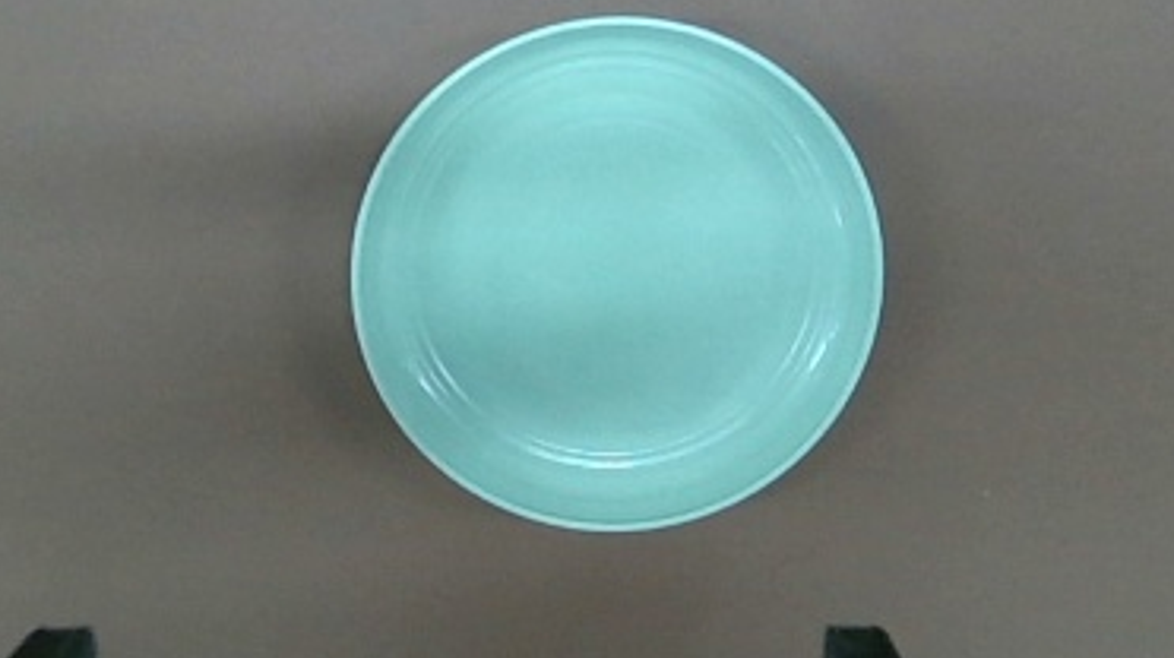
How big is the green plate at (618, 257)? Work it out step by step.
Physical size ≈ 19.6 cm
Edge pixels: (352, 275), (881, 275)
Size in pixels = 881 - 352 = 529 px
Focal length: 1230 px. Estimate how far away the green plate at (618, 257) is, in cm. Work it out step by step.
Distance = focal length · physical size / size in pixels = 1230 · 19.6 / 529 = 45.6 cm
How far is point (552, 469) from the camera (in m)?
0.480
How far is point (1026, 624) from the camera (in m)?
0.512
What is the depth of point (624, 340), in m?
0.480
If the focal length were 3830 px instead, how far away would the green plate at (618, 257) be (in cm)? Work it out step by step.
Distance = focal length · physical size / size in pixels = 3830 · 19.6 / 529 = 141.9 cm
